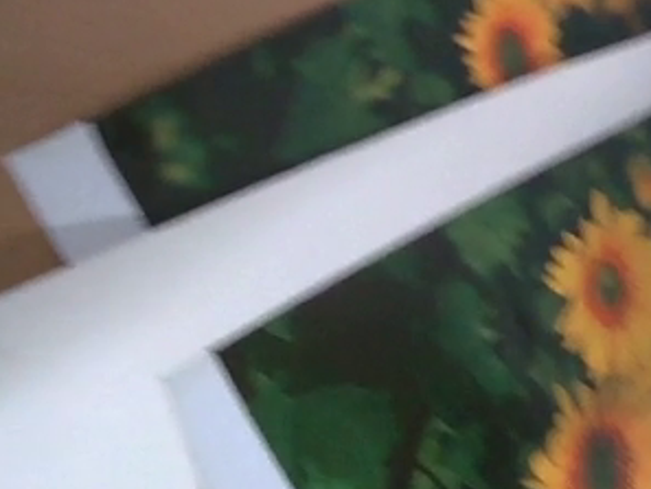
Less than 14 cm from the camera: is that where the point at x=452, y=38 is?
No

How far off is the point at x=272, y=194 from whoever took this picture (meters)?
Roughly 0.186 m

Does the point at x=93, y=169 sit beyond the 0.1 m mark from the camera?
Yes

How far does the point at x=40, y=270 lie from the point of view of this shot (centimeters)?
Roughly 15.4 cm

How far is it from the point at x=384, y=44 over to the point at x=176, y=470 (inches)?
Roughly 4.6 in

